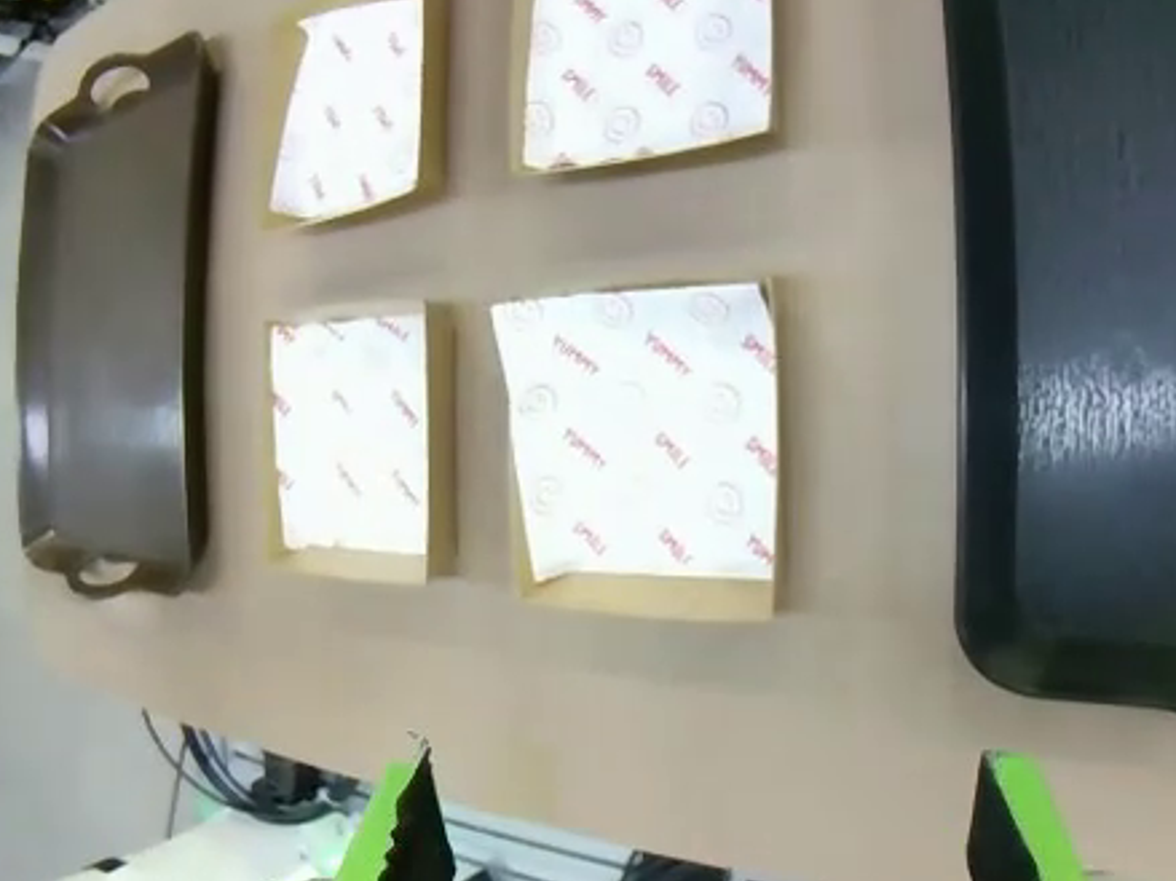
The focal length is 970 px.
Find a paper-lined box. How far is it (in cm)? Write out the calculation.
Position in the image: (360, 376)
Opposite edges: (360, 306), (363, 580)
Apparent span = sqrt((363 - 360)^2 + (580 - 306)^2) = 274 px
Real span: about 14.9 cm
Distance from the camera = focal length * real span / apparent span = 970 * 14.9 / 274 = 52.7 cm
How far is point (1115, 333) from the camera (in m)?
0.342
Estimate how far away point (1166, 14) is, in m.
0.317
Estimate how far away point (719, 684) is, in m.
0.437
